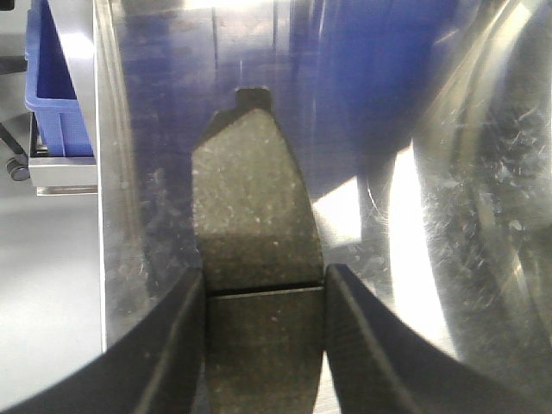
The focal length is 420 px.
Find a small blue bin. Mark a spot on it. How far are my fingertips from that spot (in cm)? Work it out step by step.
Where the fingertips would meet: pixel (265, 293), depth ~ 12.0 cm
Small blue bin: pixel (50, 98), depth ~ 86.5 cm
Ahead = object depth - fingertip depth = 86.5 - 12.0 = 74.5 cm
Right of the fingertips ~ -43.2 cm
Down from the fingertips ~ -21.0 cm
Distance = sqrt(ahead**2 + right**2 + down**2) = sqrt(74.5**2 + (-43.2)**2 + (-21.0)**2) = 88.6 cm
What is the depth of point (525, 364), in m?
0.297
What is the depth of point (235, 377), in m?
0.120
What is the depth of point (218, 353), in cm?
11.7
